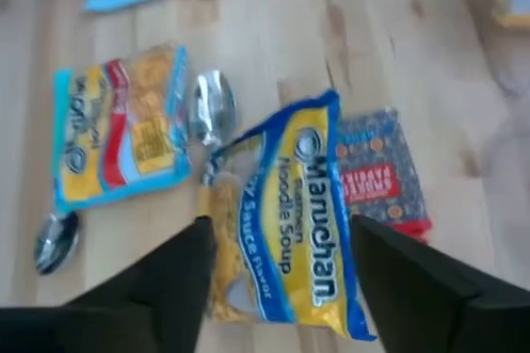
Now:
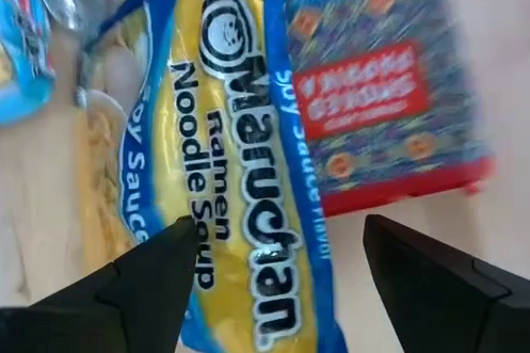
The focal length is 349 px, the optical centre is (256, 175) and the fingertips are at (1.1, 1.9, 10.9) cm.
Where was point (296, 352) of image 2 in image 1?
[335, 307]
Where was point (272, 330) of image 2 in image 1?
[321, 295]
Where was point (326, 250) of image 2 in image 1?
[351, 252]
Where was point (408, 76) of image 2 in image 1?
[390, 179]
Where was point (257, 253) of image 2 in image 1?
[314, 252]
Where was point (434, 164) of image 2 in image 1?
[403, 220]
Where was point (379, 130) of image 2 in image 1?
[376, 203]
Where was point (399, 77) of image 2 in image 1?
[385, 179]
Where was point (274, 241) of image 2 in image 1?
[323, 247]
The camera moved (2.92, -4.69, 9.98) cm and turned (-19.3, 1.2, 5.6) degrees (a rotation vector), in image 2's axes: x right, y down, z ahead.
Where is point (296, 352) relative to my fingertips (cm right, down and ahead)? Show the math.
Match in image 1: (335, 307)
Lens distortion: small
Corrected for the turn = (335, 307) rotated by (19.3, -1.2, -5.6) degrees = (329, 176)
Parallax in y = 176 − 352 = -176 px
Pixels from centre = 176 − 175 = 1 px
Depth = (focal length × move down − pixels from centre × move ahead) / parallax = (349 × (-4.69) − 1 × 9.98) / (-176) = (-1636.81 − 9.98) / (-176) = -1646.79 / (-176) = 9.4 cm
Right of the camera = (x − centre x) × depth / focal length = (296 − 256) × 9.4 / 349 = 1.1 cm
Down from the camera = (y − centre y) × depth / focal length = (352 − 175) × 9.4 / 349 = 4.8 cm
Offset = (right, down, depth) − fingertips = (1.1, 4.8, 9.4) − (1.1, 1.9, 10.9) = (0.0, 2.9, -1.5) cm
Between the fingers? no
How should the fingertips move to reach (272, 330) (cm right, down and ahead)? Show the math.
Match in image 1: (321, 295)
Lens distortion: small
Corrected for the turn = (321, 295) rotated by (19.3, -1.2, -5.6) degrees = (315, 167)
Parallax in y = 167 − 330 = -163 px
Pixels from centre = 167 − 175 = -8 px
Depth = (focal length × move down − pixels from centre × move ahead) / parallax = (349 × (-4.69) − (-8) × 9.98) / (-163) = (-1636.81 − (-79.84)) / (-163) = -1556.97 / (-163) = 9.6 cm
Right of the camera = (x − centre x) × depth / focal length = (272 − 256) × 9.6 / 349 = 0.4 cm
Down from the camera = (y − centre y) × depth / focal length = (330 − 175) × 9.6 / 349 = 4.3 cm
Offset = (right, down, depth) − fingertips = (0.4, 4.3, 9.6) − (1.1, 1.9, 10.9) = (-0.7, 2.4, -1.3) cm
Between the fingers? maybe
